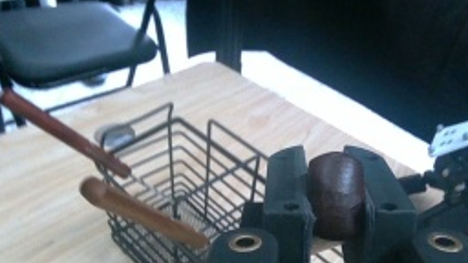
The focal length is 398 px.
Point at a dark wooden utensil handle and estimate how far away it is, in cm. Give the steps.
Location: (333, 196)
Edges: (336, 152), (336, 240)
Size in the image = 240 - 152 = 88 px
Actual size ~ 2.0 cm
Depth = focal length * actual size / size in the image = 398 * 2.0 / 88 = 9.0 cm
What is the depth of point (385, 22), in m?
1.336
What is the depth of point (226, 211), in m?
0.429
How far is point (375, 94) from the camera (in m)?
1.481
